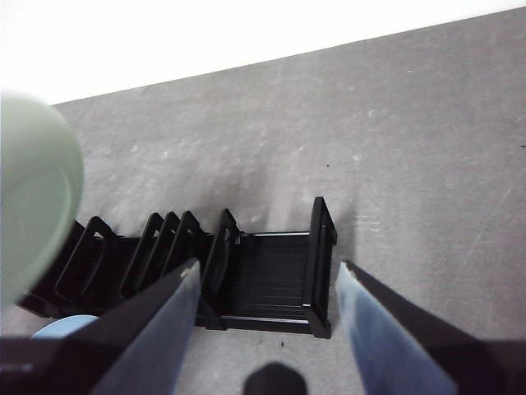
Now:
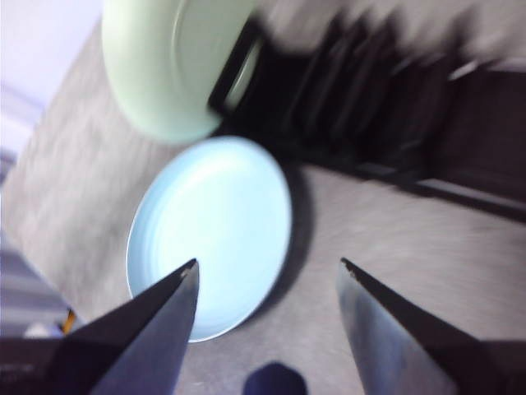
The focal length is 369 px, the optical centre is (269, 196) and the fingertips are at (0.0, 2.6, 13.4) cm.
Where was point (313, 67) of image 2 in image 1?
[141, 246]
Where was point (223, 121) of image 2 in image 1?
[69, 304]
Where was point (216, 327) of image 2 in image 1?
out of view
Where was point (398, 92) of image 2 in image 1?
[204, 255]
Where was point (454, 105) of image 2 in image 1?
[238, 260]
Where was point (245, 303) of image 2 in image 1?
out of view
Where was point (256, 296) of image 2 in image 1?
out of view
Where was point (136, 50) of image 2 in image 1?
out of view
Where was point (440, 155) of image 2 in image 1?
[232, 297]
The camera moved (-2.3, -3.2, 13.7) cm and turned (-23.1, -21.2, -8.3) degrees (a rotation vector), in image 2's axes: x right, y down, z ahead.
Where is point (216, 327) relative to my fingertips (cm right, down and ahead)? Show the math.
In image 1: out of view, so can't triangulate
Estimated depth ≈ 32.0 cm
Right of the camera = (x − centre x) × depth ÷ focal length = (216 − 269) × 32.0 ÷ 369 = -4.6 cm
Down from the camera = (y − centre y) × depth ÷ focal length = (327 − 196) × 32.0 ÷ 369 = 11.4 cm
Offset = (right, down, depth) − fingertips = (-4.6, 11.4, 32.0) − (0.0, 2.6, 13.4) = (-4.6, 8.8, 18.6) cm
Between the fingers? no
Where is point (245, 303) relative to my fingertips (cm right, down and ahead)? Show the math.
In image 1: out of view, so can't triangulate
Estimated depth ≈ 32.4 cm
Right of the camera = (x − centre x) × depth ÷ focal length = (245 − 269) × 32.4 ÷ 369 = -2.1 cm
Down from the camera = (y − centre y) × depth ÷ focal length = (303 − 196) × 32.4 ÷ 369 = 9.4 cm
Offset = (right, down, depth) − fingertips = (-2.1, 9.4, 32.4) − (0.0, 2.6, 13.4) = (-2.1, 6.8, 19.0) cm
Between the fingers? no
